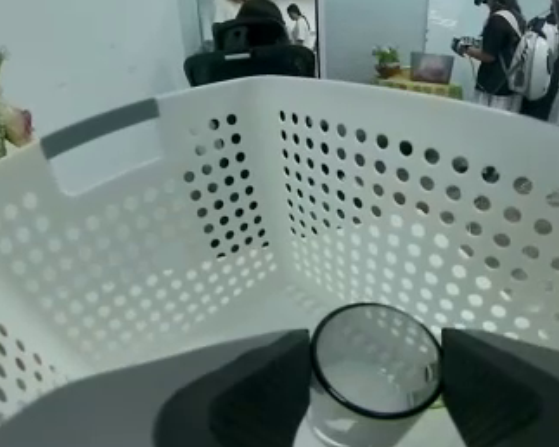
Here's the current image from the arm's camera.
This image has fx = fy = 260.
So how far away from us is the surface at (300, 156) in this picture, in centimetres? 20.2 centimetres
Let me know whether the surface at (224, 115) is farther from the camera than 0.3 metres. no
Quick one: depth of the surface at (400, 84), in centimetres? 167.2 centimetres
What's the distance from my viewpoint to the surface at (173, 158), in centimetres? 19.3 centimetres
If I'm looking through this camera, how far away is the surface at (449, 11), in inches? 67.2 inches
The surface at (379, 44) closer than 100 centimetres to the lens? no
